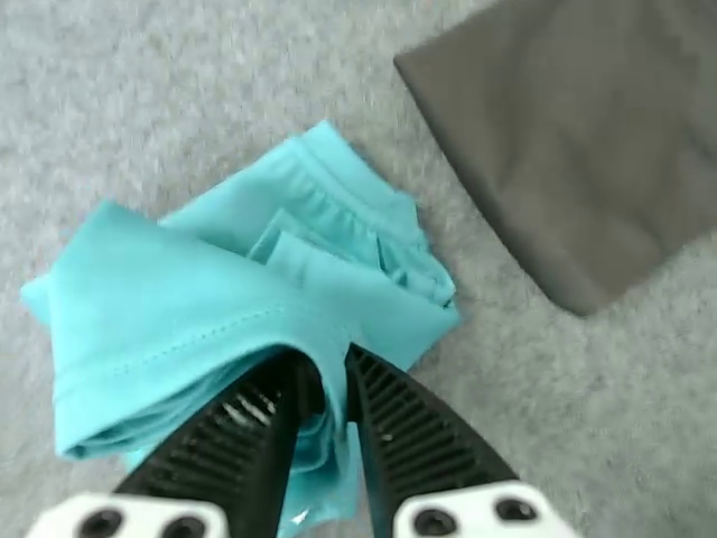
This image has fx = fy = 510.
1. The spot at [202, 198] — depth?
21 centimetres
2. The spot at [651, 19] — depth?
26 centimetres
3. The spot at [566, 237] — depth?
24 centimetres
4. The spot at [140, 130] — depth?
25 centimetres
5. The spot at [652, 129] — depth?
25 centimetres
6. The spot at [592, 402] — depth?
25 centimetres
